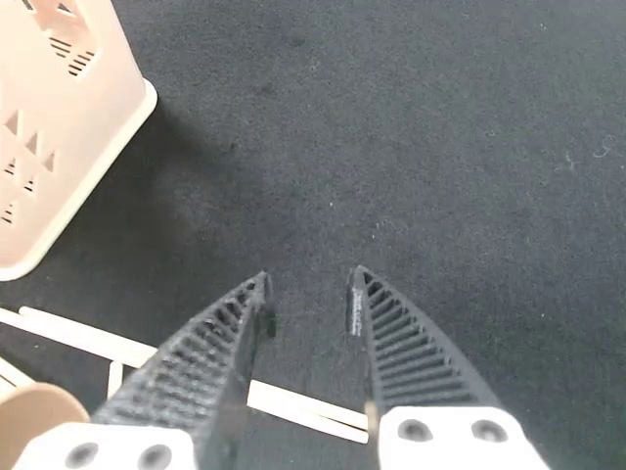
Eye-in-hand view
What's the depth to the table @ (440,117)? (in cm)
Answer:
26.2 centimeters
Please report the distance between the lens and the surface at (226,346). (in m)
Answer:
0.102 meters
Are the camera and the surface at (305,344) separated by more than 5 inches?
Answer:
Yes
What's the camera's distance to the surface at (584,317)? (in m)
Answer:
0.215 meters
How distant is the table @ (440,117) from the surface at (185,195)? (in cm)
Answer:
15.4 centimeters
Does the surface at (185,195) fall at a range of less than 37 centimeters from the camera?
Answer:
Yes
